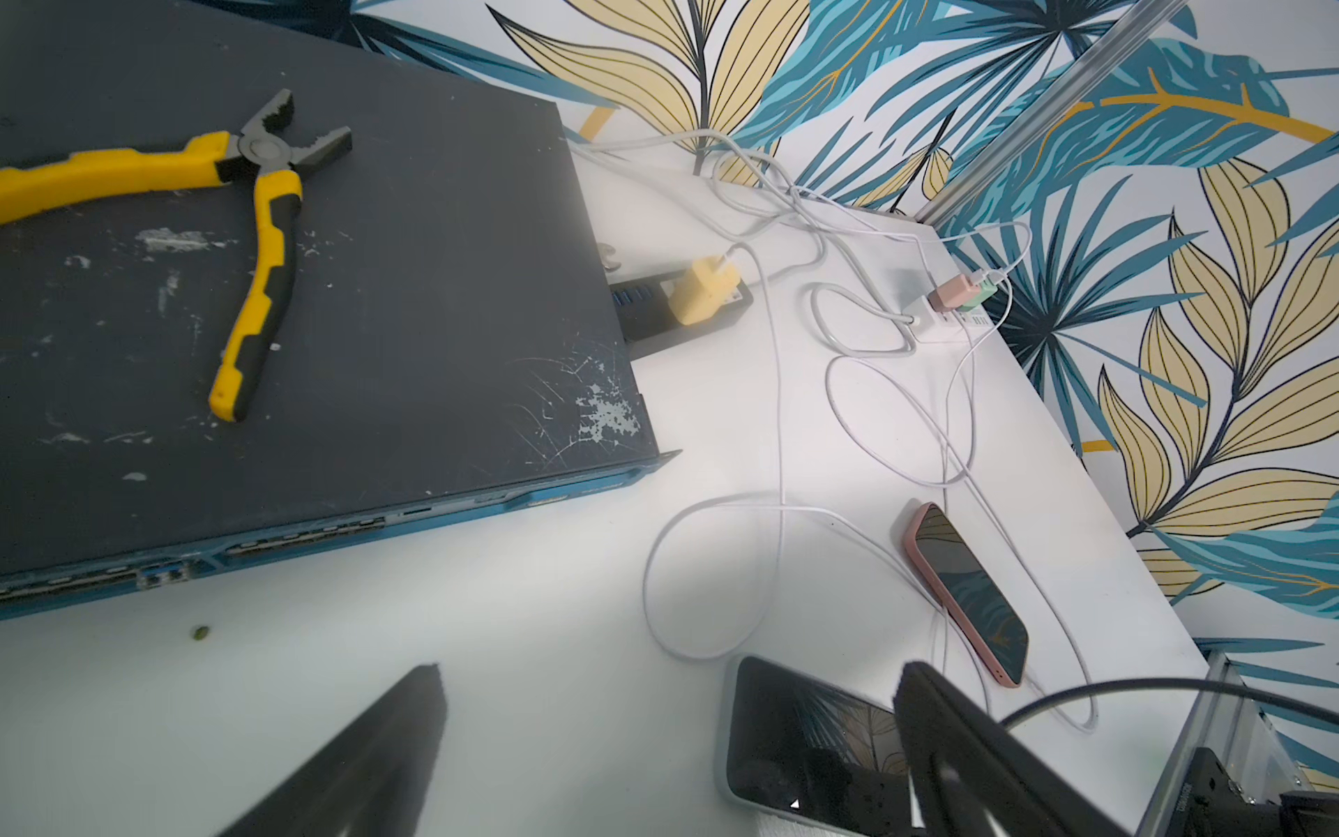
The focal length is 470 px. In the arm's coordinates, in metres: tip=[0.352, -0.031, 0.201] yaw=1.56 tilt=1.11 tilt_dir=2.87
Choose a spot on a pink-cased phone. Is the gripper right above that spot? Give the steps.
Pink-cased phone: at (967, 594)
Spot straight below the gripper: (492, 719)
Error right in the image: about 0.399 m
Error up in the image: about 0.097 m
Image right, in the arm's axes = (cos(yaw), sin(yaw)) = (cos(1.56), sin(1.56)) = (0.011, 1.000)
Image up, in the arm's axes = (-sin(yaw), cos(yaw)) = (-1.000, 0.011)
Move = error right * image right + error up * image up = 0.399 * (0.011, 1.000) + 0.097 * (-1.000, 0.011) = (-0.093, 0.400) m
Target = tip + move = (0.352, -0.031) + (-0.093, 0.400) = (0.259, 0.369) m
Distance to move = sqrt((-0.093)^2 + 0.400^2) = 0.411 m
Lined up (within 0.02 m)? 0.411 >= 0.02, so no
